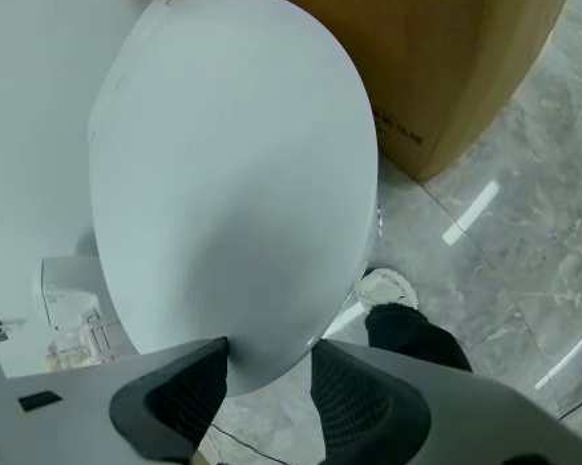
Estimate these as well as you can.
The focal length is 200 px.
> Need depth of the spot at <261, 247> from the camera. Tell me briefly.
Depth: 118 millimeters.
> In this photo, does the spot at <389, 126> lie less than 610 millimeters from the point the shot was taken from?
yes
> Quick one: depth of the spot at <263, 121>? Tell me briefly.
That's 121 millimeters.
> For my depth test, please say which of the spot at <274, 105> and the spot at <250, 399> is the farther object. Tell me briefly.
It would be the spot at <250, 399>.
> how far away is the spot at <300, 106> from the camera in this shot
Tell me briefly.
Maybe 114 millimeters.
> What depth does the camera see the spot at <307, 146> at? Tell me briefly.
About 113 millimeters from the camera.
